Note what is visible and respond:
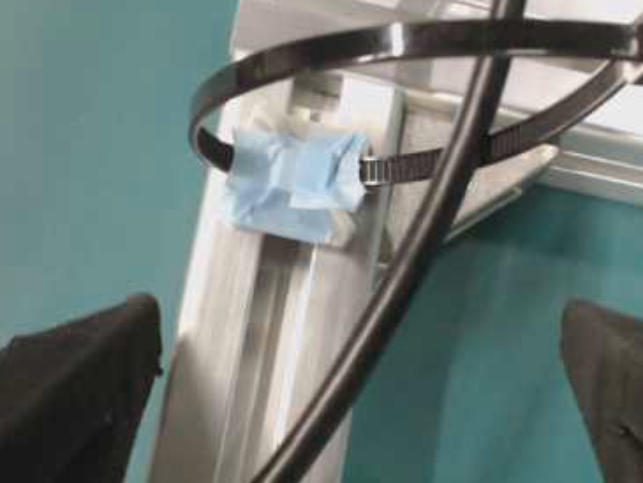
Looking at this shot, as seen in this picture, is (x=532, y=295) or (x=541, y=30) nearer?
(x=541, y=30)

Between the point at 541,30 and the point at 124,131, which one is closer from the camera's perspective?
the point at 541,30

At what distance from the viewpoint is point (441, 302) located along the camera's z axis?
0.638 ft

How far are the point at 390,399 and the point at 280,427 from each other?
0.101ft

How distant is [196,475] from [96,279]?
4.4 centimetres

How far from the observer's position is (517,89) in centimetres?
17.7

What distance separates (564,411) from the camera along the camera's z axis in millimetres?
191

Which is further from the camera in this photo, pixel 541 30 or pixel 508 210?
pixel 508 210

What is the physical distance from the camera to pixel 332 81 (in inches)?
6.92

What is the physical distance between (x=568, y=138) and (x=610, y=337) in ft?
0.189

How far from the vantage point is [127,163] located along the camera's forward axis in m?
0.197

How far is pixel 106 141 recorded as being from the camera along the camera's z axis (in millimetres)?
198

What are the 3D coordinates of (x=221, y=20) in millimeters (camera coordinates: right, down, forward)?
(-18, -40, 208)

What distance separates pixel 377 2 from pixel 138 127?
0.157 feet

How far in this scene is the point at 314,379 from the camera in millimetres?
163

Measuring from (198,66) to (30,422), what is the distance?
0.119 meters

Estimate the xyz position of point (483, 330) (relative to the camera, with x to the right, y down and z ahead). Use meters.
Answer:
(0.028, 0.015, 0.194)

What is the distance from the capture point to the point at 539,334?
195 mm

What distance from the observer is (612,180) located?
0.186 metres

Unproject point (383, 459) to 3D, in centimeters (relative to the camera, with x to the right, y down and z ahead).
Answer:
(1.0, 3.6, 18.6)
